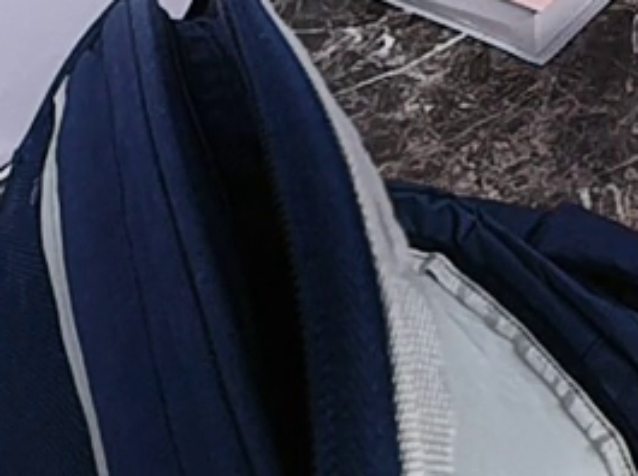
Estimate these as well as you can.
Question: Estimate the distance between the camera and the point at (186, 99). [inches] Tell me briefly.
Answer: Maybe 5.9 in.

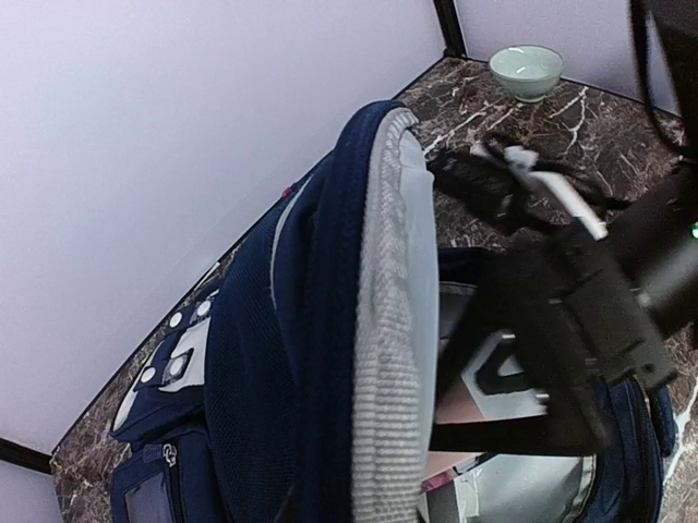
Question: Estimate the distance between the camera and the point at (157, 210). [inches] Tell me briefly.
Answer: Maybe 19.4 in.

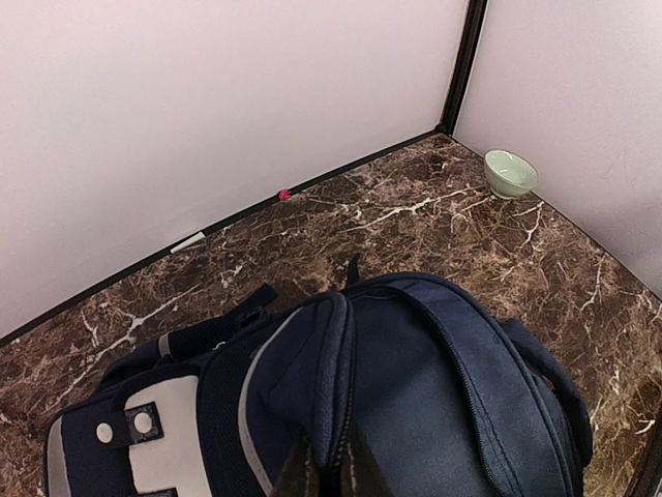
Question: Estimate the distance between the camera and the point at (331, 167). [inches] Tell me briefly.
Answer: Maybe 26.8 in.

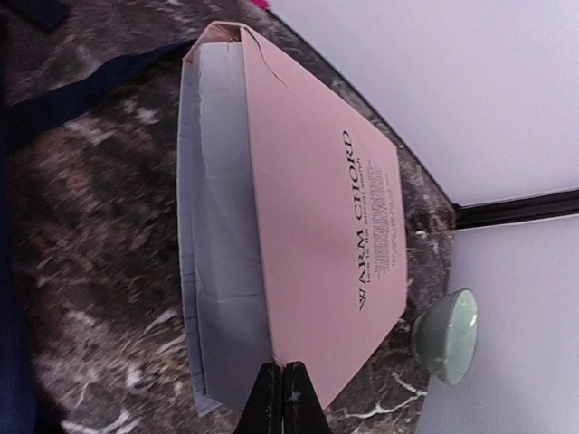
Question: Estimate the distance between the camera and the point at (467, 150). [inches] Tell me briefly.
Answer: Maybe 15.2 in.

